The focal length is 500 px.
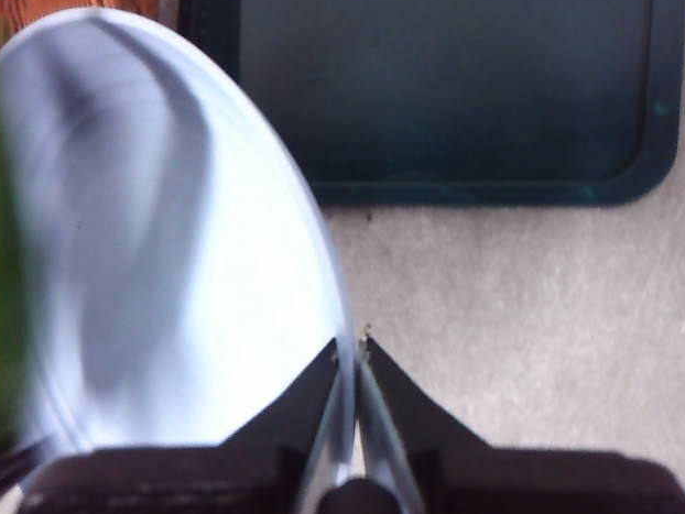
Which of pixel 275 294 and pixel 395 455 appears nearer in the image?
pixel 395 455

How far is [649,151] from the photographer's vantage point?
19.1 centimetres

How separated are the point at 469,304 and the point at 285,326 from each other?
0.110 m

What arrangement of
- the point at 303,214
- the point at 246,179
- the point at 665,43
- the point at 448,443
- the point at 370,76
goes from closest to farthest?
the point at 448,443 < the point at 303,214 < the point at 246,179 < the point at 665,43 < the point at 370,76

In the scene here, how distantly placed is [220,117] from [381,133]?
0.379 feet

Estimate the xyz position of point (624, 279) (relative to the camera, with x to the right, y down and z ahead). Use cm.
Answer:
(11.4, 0.9, 19.9)

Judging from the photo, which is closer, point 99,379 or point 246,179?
point 246,179

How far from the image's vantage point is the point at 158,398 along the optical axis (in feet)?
0.587

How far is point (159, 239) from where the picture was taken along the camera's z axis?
174mm

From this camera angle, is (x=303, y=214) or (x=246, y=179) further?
(x=246, y=179)

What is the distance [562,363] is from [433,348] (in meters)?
0.056

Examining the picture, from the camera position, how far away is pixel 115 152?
0.174 metres

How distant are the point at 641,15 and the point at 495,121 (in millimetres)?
66

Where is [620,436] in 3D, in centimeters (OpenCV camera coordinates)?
(11.2, 7.3, 20.0)

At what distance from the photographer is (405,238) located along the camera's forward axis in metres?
0.241

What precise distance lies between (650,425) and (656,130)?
11.6 cm

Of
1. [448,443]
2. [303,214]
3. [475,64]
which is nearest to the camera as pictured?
[448,443]

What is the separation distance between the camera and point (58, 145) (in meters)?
0.180

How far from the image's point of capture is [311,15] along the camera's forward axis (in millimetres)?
262

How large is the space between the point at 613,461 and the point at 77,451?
0.196 m

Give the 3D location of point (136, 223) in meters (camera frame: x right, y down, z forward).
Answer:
(-0.073, -0.012, 0.178)

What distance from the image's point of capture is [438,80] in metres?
0.231

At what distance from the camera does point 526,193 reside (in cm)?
21.2
